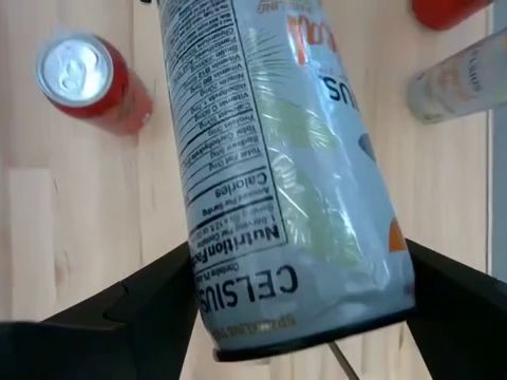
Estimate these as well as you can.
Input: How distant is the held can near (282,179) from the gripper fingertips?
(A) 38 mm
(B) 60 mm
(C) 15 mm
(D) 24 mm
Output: A
